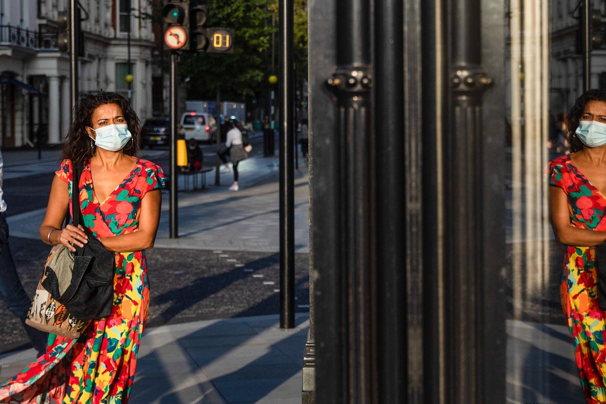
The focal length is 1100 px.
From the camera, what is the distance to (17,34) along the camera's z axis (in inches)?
1758

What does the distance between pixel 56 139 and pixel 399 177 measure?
50680mm

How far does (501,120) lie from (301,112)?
57.9 metres

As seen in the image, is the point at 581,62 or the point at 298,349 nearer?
the point at 581,62

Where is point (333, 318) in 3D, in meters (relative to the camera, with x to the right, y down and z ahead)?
(0.05, 0.20, 1.86)

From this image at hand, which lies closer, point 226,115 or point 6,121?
point 6,121

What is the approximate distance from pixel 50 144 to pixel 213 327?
42.4m

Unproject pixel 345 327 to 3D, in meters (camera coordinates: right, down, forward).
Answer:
(0.07, 0.21, 1.86)

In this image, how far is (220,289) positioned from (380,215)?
8133 millimetres

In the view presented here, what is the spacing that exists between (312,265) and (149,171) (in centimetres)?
244

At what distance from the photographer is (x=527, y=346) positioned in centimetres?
194

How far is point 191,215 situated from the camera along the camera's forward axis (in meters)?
17.3

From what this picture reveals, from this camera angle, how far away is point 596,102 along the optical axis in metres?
3.07

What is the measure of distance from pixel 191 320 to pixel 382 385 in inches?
257

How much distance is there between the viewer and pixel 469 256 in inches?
71.7

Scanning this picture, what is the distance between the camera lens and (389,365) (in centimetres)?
186

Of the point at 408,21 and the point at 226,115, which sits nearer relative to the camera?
the point at 408,21

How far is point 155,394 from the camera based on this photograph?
5898mm

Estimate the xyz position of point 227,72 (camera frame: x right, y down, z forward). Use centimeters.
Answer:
(-304, -523, 4429)

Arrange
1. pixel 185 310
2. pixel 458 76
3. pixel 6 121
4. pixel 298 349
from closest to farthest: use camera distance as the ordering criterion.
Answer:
pixel 458 76 → pixel 298 349 → pixel 185 310 → pixel 6 121

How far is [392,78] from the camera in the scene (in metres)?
1.81

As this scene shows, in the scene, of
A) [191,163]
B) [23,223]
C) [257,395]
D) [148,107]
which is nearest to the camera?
[257,395]

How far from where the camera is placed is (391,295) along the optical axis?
1849 millimetres
